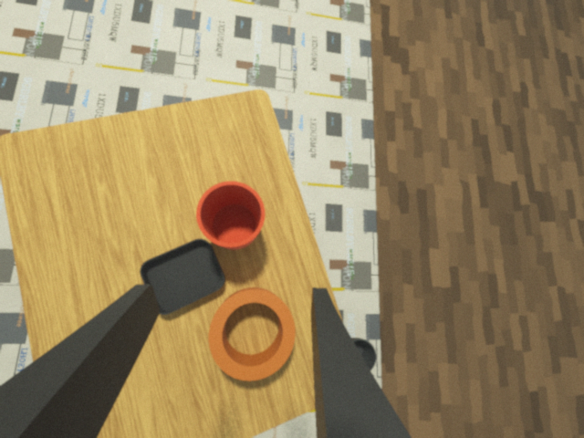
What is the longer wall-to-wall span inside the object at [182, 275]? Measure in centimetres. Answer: approx. 9.3 centimetres
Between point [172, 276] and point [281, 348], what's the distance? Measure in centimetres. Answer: approx. 18.0 centimetres
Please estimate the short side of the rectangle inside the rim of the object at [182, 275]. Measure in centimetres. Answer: approx. 7.4 centimetres
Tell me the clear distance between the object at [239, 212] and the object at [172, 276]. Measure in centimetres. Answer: approx. 0.7 centimetres
